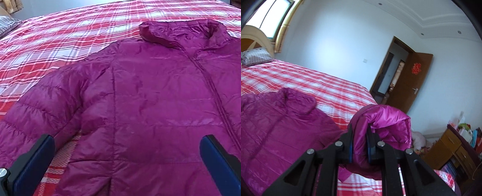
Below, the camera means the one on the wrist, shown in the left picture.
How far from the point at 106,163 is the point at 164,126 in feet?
0.249

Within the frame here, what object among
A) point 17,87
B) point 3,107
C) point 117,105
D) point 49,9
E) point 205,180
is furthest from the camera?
point 49,9

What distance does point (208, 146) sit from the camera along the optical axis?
3.53 inches

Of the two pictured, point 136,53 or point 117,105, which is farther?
point 136,53

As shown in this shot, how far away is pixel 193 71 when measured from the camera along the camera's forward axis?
0.280m

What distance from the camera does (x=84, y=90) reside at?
0.262 m

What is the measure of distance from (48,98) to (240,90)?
0.291 metres

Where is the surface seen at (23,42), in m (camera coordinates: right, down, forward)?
(-0.433, -0.236, 0.655)

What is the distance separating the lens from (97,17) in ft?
2.496

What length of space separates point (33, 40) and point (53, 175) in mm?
636

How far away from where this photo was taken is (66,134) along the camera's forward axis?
225mm

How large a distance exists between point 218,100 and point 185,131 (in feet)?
0.269

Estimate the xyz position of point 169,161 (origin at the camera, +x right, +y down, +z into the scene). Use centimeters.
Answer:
(4.7, 6.2, 15.7)

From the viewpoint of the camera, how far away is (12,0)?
4.208 ft

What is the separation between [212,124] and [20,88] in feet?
1.236

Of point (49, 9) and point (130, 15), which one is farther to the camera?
point (49, 9)

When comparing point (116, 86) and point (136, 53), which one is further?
point (136, 53)

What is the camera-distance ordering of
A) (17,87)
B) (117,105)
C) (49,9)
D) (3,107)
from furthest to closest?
(49,9) > (17,87) > (3,107) > (117,105)

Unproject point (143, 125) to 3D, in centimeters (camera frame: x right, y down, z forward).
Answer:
(2.5, 3.1, 19.1)

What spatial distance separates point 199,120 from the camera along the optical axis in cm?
19.4

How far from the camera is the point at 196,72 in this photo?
277 mm

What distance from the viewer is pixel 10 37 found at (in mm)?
838

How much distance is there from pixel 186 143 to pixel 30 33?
0.902 meters
